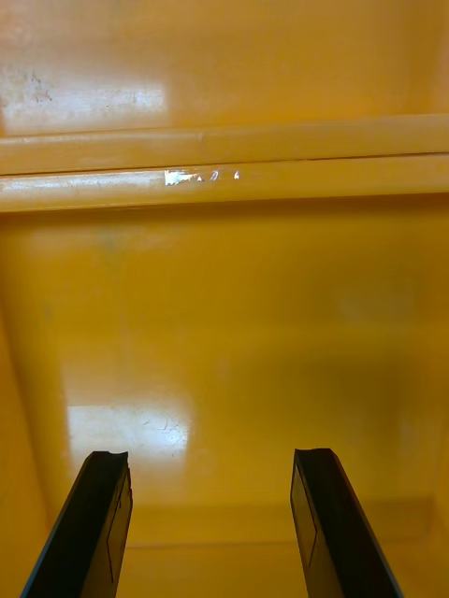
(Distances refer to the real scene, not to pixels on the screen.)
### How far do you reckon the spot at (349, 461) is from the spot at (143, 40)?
Looks like 30.1 cm.

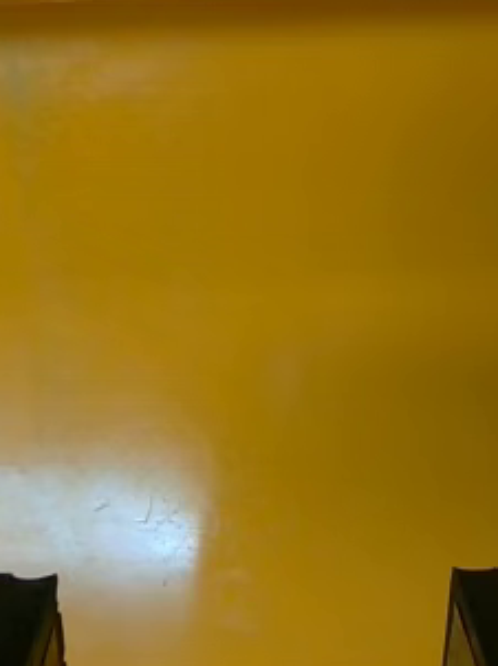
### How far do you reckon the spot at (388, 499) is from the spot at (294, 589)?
Looks like 4.3 cm.

